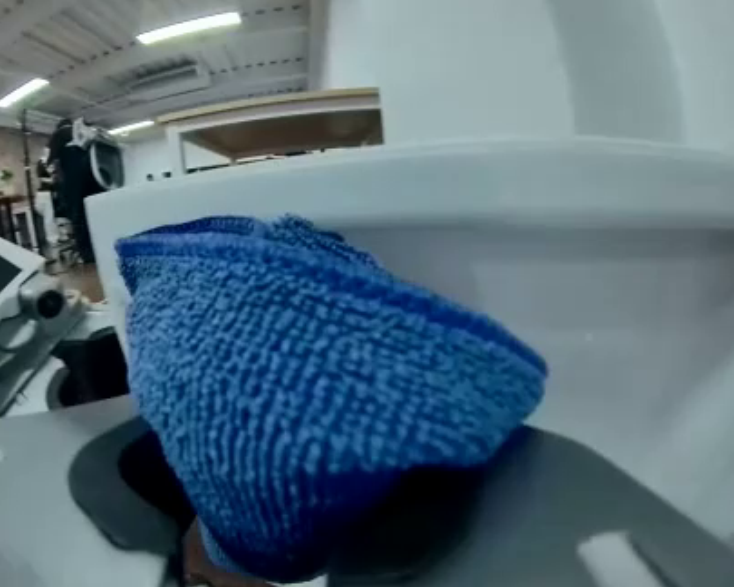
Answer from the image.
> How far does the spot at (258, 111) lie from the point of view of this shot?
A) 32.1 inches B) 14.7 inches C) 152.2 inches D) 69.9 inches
A)
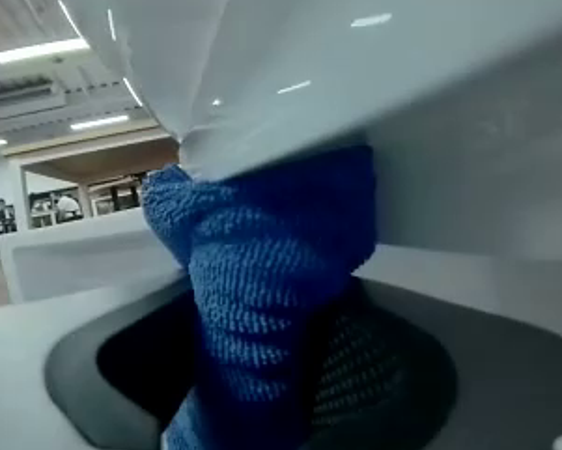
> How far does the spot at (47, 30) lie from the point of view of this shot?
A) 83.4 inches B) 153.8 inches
A)
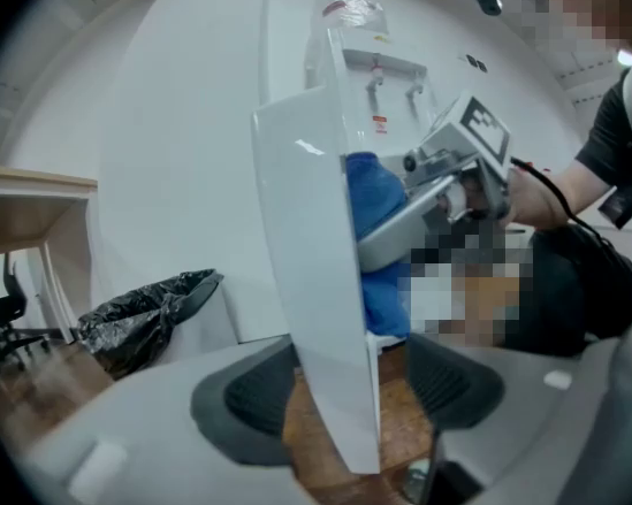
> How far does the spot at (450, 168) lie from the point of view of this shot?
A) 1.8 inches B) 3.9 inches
B)
